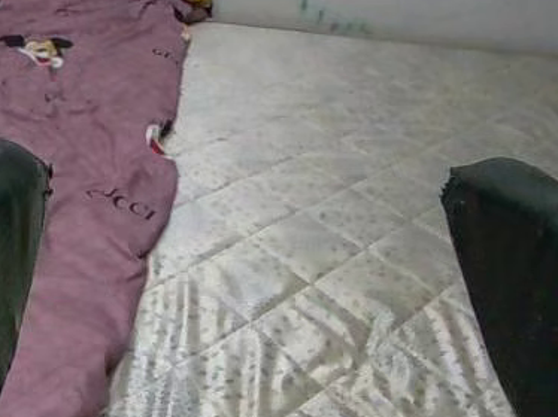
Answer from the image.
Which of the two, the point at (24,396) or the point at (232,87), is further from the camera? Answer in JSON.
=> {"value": "point at (232,87)"}
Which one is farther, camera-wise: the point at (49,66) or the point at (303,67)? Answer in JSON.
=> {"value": "point at (303,67)"}
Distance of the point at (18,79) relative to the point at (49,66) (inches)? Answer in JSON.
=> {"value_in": 2.7}
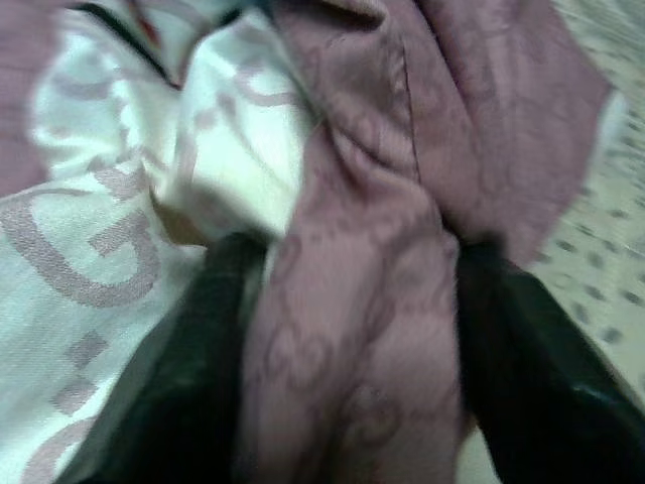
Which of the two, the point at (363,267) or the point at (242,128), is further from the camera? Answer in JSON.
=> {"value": "point at (242,128)"}
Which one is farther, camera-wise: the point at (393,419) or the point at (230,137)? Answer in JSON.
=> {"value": "point at (230,137)"}
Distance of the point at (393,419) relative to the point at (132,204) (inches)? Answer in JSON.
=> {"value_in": 2.8}
